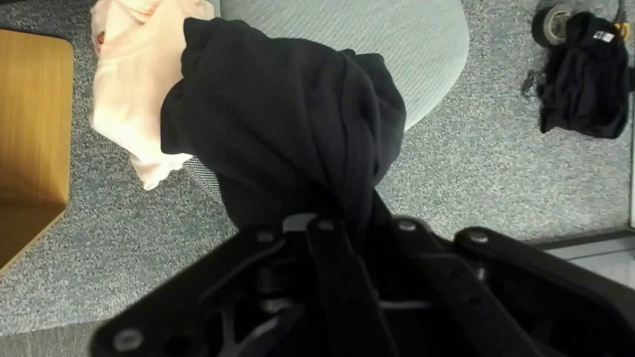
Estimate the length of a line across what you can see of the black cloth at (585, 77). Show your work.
Actual span: about 35.0 cm
Edges: (581, 133), (591, 14)
Apparent span = sqrt((591 - 581)^2 + (133 - 14)^2) = 119 px
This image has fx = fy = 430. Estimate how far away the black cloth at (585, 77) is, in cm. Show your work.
Depth = focal length * actual span / apparent span = 430 * 35.0 / 119 = 126.5 cm
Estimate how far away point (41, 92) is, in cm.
111.0
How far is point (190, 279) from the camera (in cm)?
10.1
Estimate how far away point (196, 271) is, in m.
0.104
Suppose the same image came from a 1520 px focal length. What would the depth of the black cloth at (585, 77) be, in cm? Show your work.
Depth = focal length * actual span / apparent span = 1520 * 35.0 / 119 = 447.1 cm
